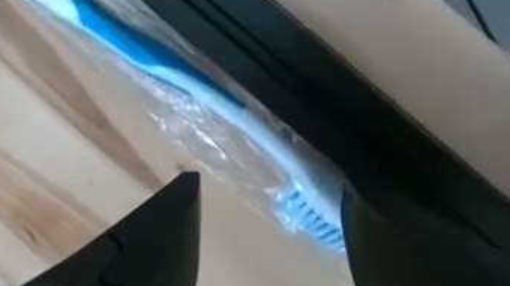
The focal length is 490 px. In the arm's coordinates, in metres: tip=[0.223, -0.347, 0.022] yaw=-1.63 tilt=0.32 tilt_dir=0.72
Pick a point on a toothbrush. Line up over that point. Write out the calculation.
Toothbrush: at (309, 199)
Spot straight below the gripper: (282, 168)
Error right in the image ≈ 0.008 m
Error up in the image ≈ -0.009 m
Image right, in the arm's axes = (cos(yaw), sin(yaw)) = (cos(-1.63), sin(-1.63)) = (-0.059, -0.998)
Image up, in the arm's axes = (-sin(yaw), cos(yaw)) = (0.998, -0.059)
Move = error right × image right + error up × image up = 0.008 × (-0.059, -0.998) + (-0.009) × (0.998, -0.059) = (-0.009, -0.007) m
New position = tip + move = (0.223, -0.347) + (-0.009, -0.007) = (0.214, -0.354) m
Length of the move = √((-0.009)² + (-0.007)²) = 0.011 m
Lined up before moving (within 0.02 m)? 0.011 < 0.02, so yes
